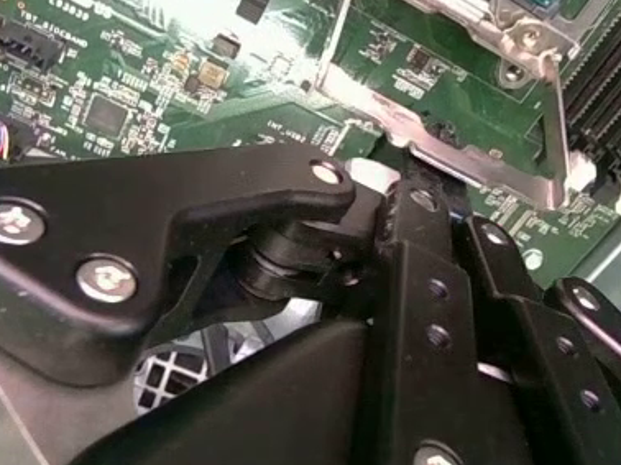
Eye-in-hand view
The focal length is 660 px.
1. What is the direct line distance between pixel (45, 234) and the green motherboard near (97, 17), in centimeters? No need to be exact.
13 cm
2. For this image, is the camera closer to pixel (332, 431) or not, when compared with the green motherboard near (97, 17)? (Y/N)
Y
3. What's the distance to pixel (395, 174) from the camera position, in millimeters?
140 mm
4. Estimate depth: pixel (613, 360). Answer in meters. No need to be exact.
0.11 m
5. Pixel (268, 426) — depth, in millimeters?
68 mm
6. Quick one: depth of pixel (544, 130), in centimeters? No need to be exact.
19 cm
